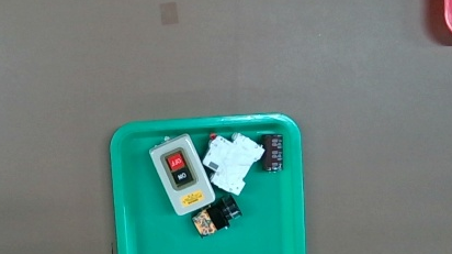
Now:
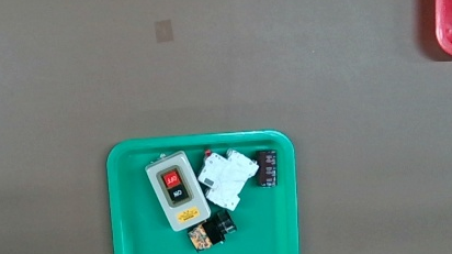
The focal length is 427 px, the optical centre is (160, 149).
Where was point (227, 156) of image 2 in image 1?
[232, 140]
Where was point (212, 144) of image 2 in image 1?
[217, 128]
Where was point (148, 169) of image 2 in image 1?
[152, 152]
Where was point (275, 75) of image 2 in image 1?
[282, 58]
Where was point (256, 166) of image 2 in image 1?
[261, 150]
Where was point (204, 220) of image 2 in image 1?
[208, 204]
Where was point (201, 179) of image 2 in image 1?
[205, 163]
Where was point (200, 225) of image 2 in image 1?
[204, 210]
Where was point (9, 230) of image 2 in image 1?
[10, 214]
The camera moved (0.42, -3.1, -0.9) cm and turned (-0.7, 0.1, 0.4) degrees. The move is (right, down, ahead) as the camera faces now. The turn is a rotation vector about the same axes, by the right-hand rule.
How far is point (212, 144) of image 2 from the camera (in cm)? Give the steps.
In image 1: (217, 128)
Lens distortion: small
With the camera's turn undone = (217, 128) rotated by (0.7, -0.1, -0.4) degrees = (216, 122)
Parallax in y = 122 - 144 = -22 px
Pixels from centre = 122 - 149 = -27 px
Depth = (focal length * move down - pixels from centre * move ahead) / parallax = (427 * (-3.1) - (-27) * (-0.9)) / (-22) = (-1323.7 - 24.3) / (-22) = -1348 / (-22) = 61.3 cm
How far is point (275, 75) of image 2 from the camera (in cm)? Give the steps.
In image 1: (282, 58)
Lens distortion: small
With the camera's turn undone = (282, 58) rotated by (0.7, -0.1, -0.4) degrees = (281, 52)
Parallax in y = 52 - 75 = -23 px
Pixels from centre = 52 - 149 = -97 px
Depth = (focal length * move down - pixels from centre * move ahead) / parallax = (427 * (-3.1) - (-97) * (-0.9)) / (-23) = (-1323.7 - 87.3) / (-23) = -1411 / (-23) = 61.3 cm
